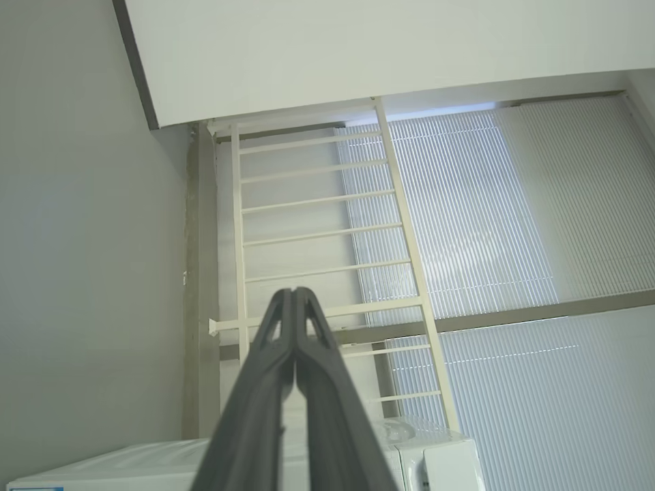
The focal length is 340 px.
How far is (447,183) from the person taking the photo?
151.0 centimetres

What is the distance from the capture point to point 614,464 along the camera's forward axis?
3.843ft

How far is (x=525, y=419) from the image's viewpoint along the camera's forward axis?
121.9 cm

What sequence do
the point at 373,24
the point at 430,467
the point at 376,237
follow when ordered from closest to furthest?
the point at 430,467, the point at 373,24, the point at 376,237

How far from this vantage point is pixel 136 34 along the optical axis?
1.049 meters

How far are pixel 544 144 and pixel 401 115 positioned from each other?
0.656m

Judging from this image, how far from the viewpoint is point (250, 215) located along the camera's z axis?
1428 millimetres

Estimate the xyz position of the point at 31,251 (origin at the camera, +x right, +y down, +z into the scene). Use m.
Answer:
(-0.603, 0.013, 0.620)

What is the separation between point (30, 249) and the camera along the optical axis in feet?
2.035

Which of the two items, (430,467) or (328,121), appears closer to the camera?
(430,467)

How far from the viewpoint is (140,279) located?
980 mm

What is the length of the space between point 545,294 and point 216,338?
4.260 feet

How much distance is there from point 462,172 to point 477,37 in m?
0.548

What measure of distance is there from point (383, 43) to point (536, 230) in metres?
0.964

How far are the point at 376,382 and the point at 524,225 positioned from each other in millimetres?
890

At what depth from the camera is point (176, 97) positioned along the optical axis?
1.166 m

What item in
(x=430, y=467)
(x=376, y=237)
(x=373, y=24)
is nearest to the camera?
(x=430, y=467)

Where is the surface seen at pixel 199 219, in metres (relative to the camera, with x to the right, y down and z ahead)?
(-0.527, -0.102, 1.326)

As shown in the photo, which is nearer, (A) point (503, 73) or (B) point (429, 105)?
(A) point (503, 73)

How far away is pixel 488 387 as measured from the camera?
4.112 feet

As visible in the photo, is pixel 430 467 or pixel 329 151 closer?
pixel 430 467

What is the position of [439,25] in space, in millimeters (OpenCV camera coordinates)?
(375, -740, 1122)

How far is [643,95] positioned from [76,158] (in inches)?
89.46
